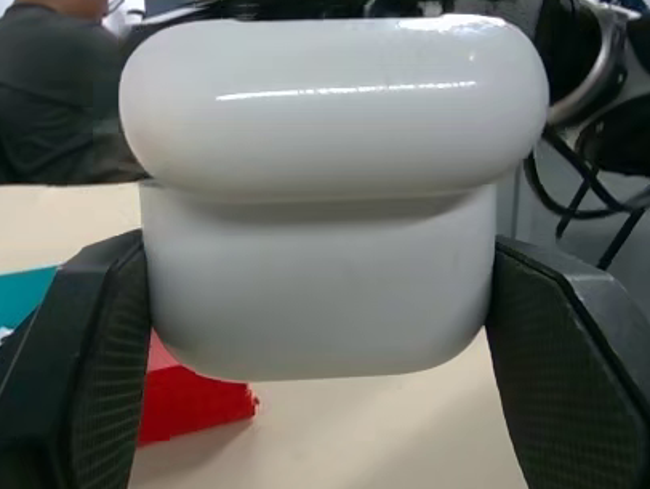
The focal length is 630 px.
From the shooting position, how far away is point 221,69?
0.08 m

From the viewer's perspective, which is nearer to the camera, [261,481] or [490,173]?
[490,173]

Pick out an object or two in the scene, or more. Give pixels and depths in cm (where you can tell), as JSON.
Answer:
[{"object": "case", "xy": [320, 194], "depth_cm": 8.1}, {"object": "seated person", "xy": [64, 66]}]

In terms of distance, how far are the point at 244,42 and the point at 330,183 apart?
21 millimetres

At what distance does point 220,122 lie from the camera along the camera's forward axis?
0.246 feet

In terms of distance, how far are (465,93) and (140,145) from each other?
42mm

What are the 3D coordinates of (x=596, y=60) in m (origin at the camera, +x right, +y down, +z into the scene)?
(0.124, -0.085, 0.294)

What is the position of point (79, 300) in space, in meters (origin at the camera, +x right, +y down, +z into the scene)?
(-0.030, 0.007, 0.074)

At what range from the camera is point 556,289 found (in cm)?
8.0

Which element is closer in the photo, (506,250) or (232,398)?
(506,250)

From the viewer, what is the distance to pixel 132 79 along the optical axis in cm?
8.0

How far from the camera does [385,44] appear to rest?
8.0 cm

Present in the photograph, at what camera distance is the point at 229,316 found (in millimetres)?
88

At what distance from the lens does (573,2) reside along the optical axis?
280mm

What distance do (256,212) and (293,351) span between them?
0.067 ft

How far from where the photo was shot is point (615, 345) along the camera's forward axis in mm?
68
